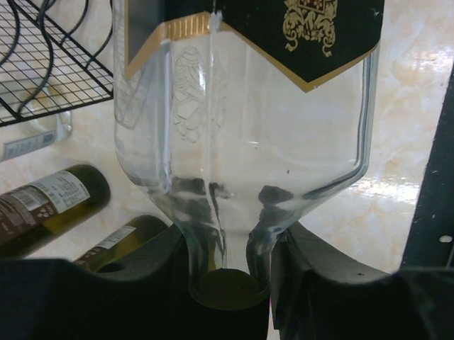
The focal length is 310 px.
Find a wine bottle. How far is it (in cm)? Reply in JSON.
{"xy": [7, 226], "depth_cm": 30.6}
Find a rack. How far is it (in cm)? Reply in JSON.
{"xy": [3, 33], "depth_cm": 39.9}
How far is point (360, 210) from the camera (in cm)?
29.1
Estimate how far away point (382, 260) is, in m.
0.300
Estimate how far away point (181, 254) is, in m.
0.089
